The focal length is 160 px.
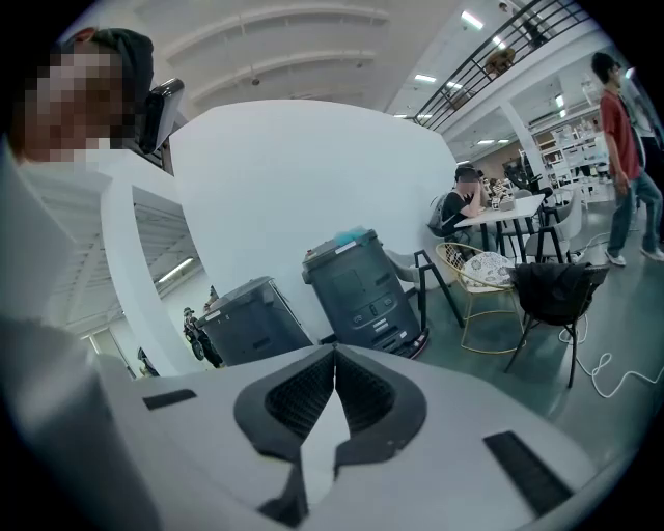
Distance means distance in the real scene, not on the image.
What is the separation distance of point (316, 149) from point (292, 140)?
32.6 centimetres

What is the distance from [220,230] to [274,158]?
1.009 meters

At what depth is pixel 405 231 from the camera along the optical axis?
1.800m

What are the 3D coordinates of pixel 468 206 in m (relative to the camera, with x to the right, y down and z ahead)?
(1.289, -0.569, 1.188)

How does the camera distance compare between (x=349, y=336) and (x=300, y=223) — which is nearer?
(x=349, y=336)

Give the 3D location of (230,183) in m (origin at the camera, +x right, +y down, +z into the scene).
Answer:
(-1.158, -0.926, 1.445)

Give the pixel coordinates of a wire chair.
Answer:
(487, 272)

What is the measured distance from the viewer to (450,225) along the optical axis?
4.651 ft

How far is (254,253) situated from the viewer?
1.540 m

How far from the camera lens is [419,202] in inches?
72.02

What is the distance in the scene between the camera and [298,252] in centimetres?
161.0

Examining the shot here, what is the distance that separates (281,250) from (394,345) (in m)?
1.358

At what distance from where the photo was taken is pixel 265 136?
1472 millimetres

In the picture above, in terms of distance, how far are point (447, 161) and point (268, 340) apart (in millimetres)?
3317

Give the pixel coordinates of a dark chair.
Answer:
(555, 296)

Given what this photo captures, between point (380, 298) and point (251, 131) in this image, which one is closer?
point (380, 298)

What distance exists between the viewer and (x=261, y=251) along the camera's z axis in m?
1.550

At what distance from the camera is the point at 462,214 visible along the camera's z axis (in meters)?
1.253

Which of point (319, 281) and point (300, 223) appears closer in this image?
point (319, 281)
